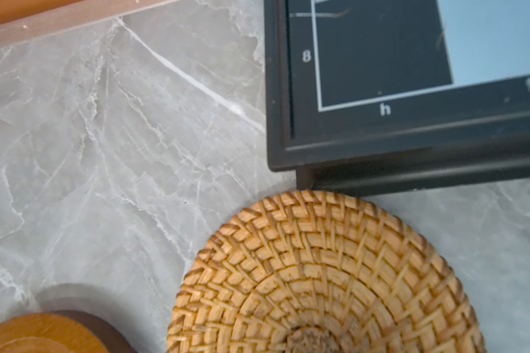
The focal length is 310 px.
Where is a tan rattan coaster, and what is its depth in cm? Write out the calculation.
Position in the image: (315, 277)
Edges: (168, 334), (481, 334)
Size in pixels = 481 − 168 = 313 px
Real size ≈ 10.7 cm
Distance = focal length × real size / size in pixels = 310 × 10.7 / 313 = 10.6 cm
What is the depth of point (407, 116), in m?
0.082
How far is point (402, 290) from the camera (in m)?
0.101
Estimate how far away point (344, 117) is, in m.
0.086
